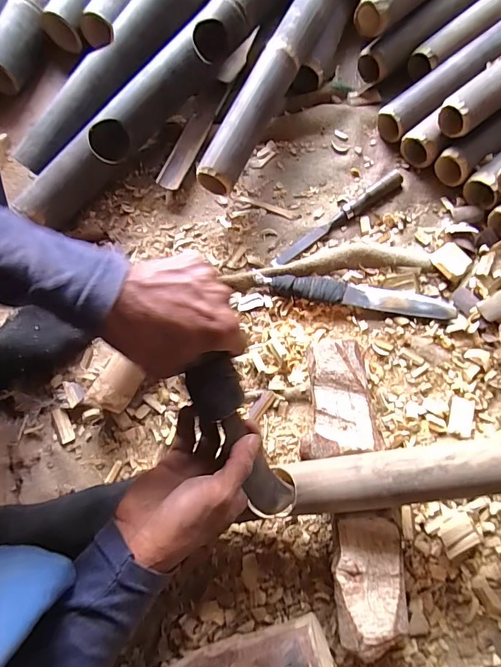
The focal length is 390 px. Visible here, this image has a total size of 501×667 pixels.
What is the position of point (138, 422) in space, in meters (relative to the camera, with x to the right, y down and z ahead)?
(-0.146, 0.119, 0.540)

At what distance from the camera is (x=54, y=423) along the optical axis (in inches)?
21.59

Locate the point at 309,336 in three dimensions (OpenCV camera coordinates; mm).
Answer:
(85, 4, 544)

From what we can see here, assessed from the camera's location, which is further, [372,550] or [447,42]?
[447,42]

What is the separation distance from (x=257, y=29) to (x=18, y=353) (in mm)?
628

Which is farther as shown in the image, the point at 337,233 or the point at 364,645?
the point at 337,233

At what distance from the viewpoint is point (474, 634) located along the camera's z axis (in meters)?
0.41

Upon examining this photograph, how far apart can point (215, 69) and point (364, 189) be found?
0.31m

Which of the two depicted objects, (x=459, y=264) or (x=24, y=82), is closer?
(x=459, y=264)

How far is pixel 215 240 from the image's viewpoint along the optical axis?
61.4 cm

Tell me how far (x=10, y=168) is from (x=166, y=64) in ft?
1.04

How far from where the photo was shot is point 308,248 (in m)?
0.59

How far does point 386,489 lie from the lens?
0.38 metres

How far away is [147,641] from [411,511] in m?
0.34

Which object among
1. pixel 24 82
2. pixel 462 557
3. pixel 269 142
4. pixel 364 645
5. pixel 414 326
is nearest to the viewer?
pixel 364 645

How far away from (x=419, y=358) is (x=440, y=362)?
28mm

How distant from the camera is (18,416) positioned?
56.4 cm

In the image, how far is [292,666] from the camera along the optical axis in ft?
1.21

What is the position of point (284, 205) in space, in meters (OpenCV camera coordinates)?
(0.058, -0.204, 0.620)

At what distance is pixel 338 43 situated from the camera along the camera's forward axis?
2.211ft

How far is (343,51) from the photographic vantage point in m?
0.69

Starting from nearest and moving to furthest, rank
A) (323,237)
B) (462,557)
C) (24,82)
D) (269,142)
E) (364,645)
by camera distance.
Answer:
1. (364,645)
2. (462,557)
3. (323,237)
4. (269,142)
5. (24,82)

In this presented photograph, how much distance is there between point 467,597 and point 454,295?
372 millimetres
